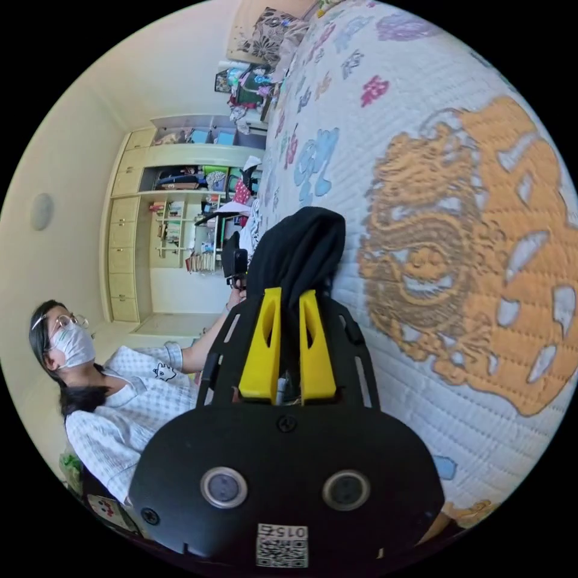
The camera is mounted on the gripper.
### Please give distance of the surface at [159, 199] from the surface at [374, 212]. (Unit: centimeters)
Straight line: 317.3 cm.

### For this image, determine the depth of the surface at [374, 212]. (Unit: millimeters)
That's 115 mm.

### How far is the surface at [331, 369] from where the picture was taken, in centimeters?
The camera is 6.6 cm from the surface at [331, 369].

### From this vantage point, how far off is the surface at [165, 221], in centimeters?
It's about 225.3 cm away.

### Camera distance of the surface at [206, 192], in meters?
Close to 1.981 m.

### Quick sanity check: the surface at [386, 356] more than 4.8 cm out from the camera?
Yes.

